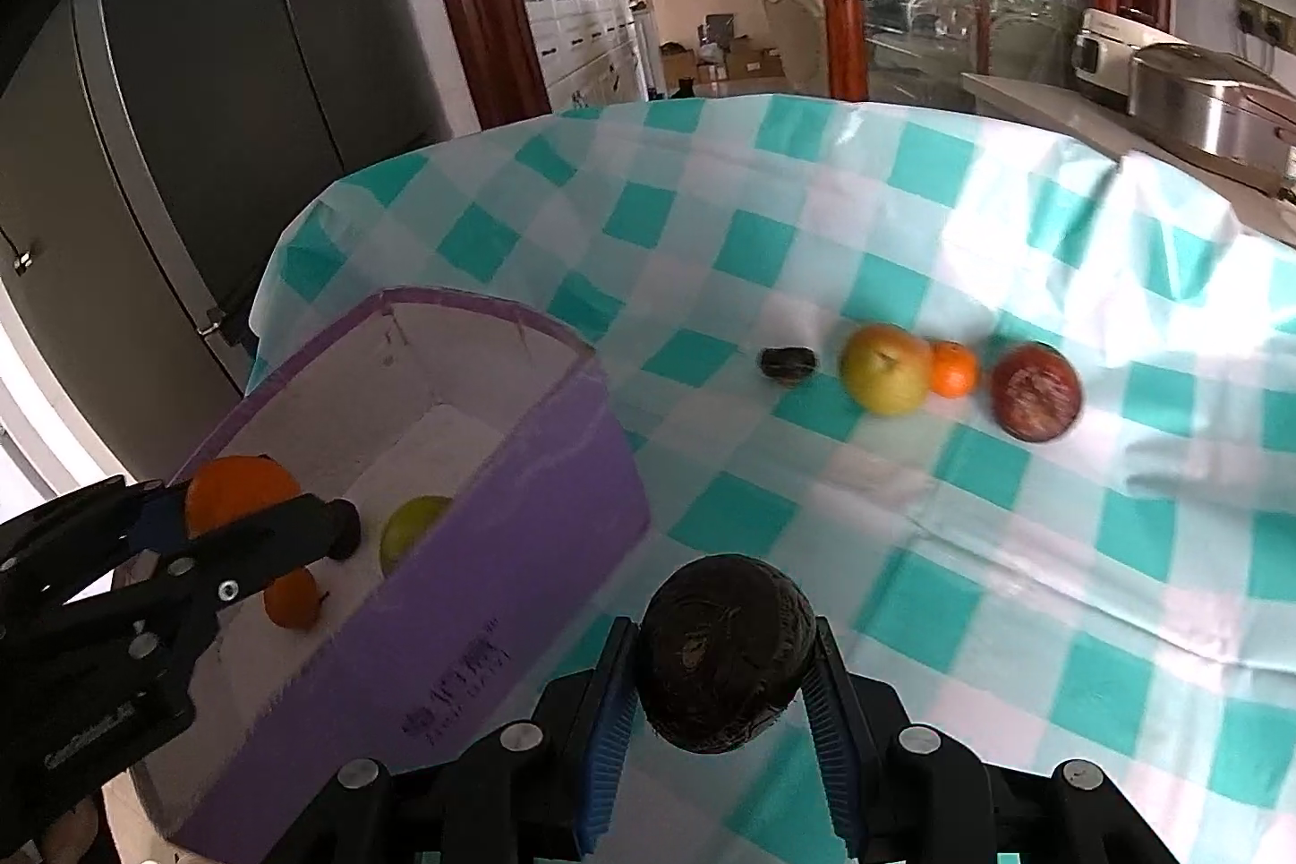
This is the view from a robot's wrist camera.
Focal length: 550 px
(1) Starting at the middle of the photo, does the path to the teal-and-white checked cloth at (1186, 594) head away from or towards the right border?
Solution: towards
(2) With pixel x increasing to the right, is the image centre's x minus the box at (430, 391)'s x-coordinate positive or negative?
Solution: positive
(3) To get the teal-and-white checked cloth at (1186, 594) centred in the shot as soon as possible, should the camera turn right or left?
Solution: right
